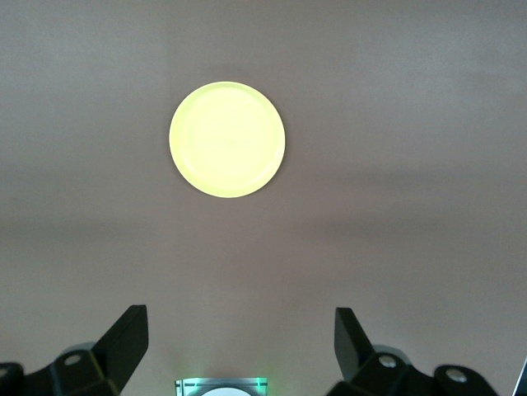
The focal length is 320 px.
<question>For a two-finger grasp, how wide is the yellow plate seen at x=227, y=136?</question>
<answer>7.3 inches</answer>
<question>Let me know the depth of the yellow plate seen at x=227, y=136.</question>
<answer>20.6 inches</answer>
